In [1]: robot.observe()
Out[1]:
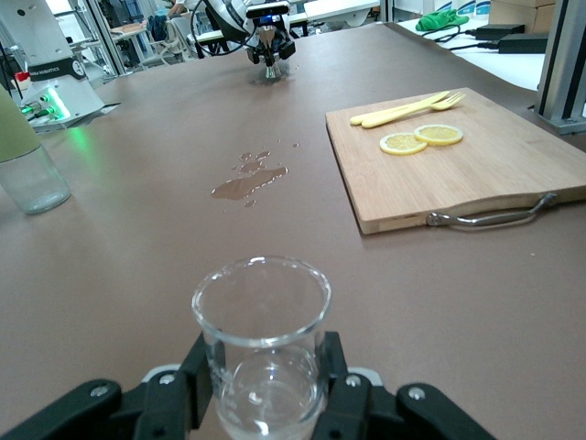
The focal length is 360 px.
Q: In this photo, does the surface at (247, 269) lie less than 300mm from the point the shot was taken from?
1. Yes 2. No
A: 1.
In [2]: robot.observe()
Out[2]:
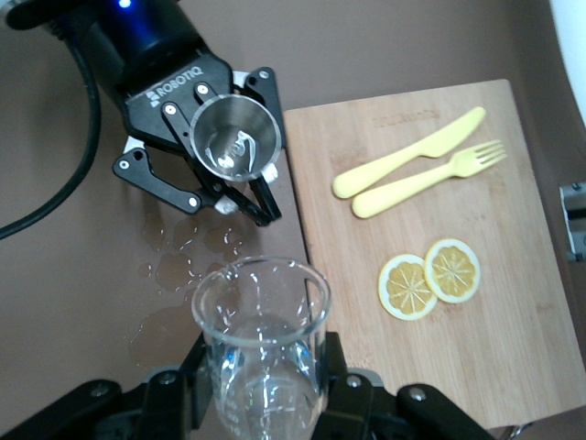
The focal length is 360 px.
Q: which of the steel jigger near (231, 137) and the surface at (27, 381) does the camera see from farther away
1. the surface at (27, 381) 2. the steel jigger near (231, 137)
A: 1.
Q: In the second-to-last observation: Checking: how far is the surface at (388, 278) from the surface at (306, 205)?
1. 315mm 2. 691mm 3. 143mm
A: 3.
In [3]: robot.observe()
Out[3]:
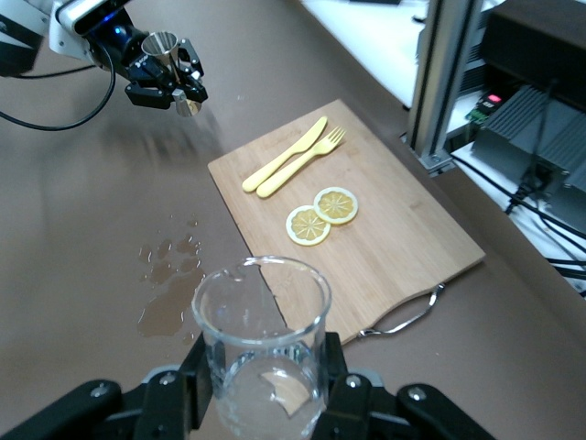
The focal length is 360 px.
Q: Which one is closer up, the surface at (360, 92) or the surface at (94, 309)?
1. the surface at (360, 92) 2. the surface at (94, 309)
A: 2.
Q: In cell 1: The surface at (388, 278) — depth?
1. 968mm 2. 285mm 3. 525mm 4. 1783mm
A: 2.
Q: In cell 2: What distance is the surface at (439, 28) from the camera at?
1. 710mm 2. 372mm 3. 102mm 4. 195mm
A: 2.
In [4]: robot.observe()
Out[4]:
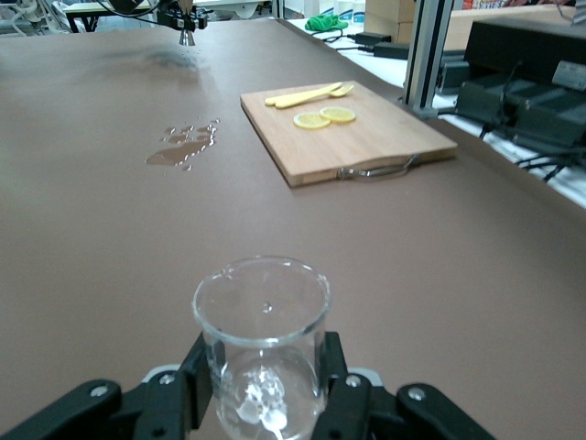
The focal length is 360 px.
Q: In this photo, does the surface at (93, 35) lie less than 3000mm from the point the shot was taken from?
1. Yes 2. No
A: 1.
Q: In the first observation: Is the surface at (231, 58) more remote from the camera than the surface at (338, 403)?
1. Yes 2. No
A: 1.
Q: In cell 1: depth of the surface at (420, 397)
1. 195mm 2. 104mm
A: 2.
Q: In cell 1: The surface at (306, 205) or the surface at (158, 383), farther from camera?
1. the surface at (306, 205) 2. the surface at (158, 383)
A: 1.
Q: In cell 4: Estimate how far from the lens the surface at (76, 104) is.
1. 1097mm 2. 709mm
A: 2.
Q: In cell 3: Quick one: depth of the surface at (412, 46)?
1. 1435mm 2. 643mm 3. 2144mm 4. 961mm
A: 2.
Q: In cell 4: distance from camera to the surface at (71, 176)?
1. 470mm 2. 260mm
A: 1.
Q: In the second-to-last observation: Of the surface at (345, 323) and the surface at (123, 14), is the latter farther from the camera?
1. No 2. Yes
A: 2.
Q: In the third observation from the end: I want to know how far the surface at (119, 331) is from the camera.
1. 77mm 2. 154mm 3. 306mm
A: 3.
